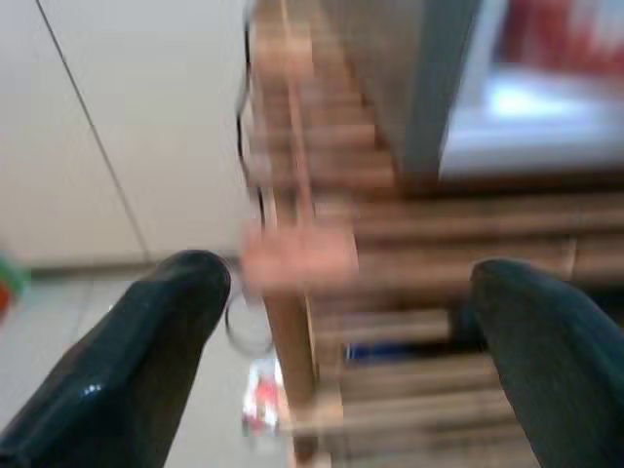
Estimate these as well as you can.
How much distance separates the camera from point (104,331) in m?
0.063
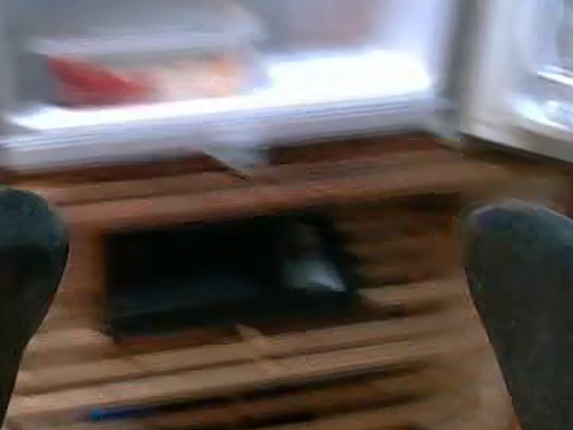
How much distance separates the camera from point (556,318) in m?
0.083
